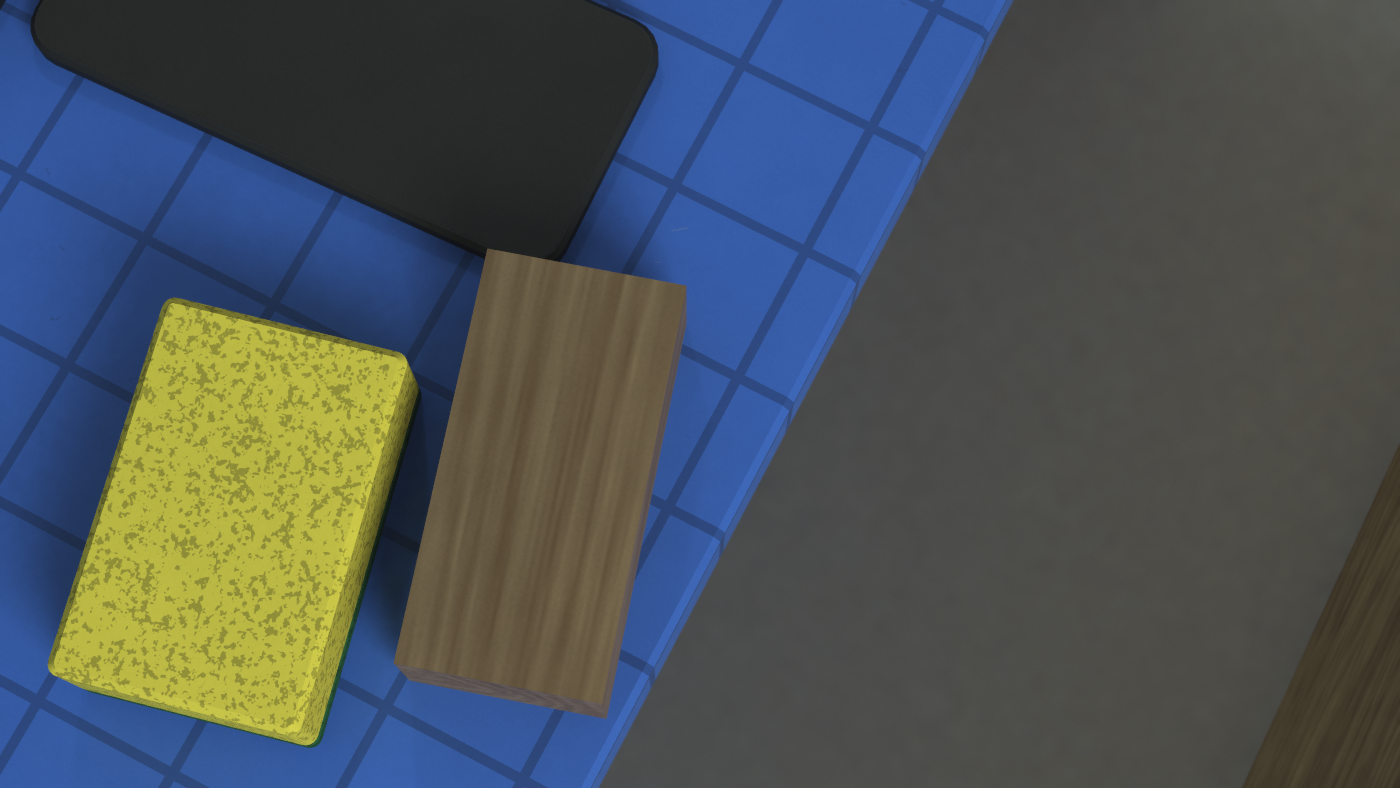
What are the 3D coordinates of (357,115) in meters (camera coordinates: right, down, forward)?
(-0.091, -0.074, 0.608)

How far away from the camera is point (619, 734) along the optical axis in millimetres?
581

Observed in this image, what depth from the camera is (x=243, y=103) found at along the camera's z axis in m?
0.61

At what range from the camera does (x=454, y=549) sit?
21.80 inches

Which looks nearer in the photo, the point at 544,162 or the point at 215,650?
the point at 215,650

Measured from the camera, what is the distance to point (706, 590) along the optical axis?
4.935 feet

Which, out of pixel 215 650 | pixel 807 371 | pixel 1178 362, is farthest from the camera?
pixel 1178 362

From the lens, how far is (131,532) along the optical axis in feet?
1.81

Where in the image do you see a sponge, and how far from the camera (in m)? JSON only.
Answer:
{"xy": [239, 523], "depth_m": 0.554}

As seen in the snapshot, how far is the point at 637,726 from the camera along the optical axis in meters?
1.48

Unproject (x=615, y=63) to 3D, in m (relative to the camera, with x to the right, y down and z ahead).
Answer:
(-0.023, -0.088, 0.612)

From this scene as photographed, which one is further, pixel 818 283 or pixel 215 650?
pixel 818 283

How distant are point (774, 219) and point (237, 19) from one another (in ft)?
0.51

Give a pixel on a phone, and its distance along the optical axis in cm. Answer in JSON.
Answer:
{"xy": [389, 97], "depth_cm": 60.9}

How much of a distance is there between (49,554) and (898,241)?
1033mm

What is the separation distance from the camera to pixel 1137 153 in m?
1.58

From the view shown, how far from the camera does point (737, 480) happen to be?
0.59m

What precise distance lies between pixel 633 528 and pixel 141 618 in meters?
0.12

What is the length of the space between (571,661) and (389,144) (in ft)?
0.50
